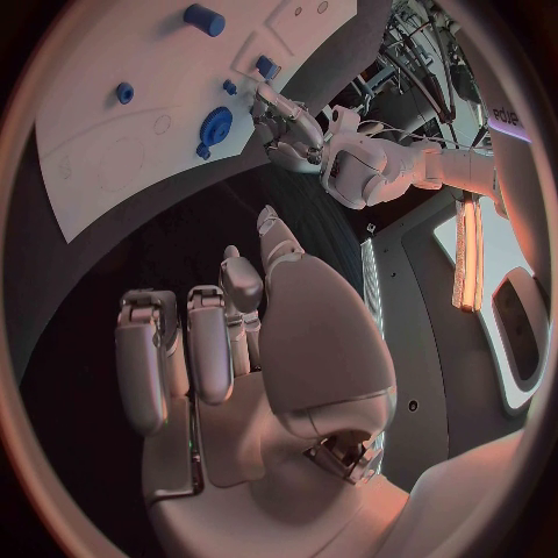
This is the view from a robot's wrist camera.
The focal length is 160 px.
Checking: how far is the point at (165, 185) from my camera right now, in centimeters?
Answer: 22.3 cm
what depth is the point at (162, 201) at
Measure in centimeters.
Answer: 24.3 cm
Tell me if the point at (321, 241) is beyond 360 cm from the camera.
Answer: No
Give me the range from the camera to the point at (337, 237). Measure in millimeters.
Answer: 1862 mm
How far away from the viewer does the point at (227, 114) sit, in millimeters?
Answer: 188 mm
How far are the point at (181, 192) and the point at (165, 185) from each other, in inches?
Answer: 2.4 in
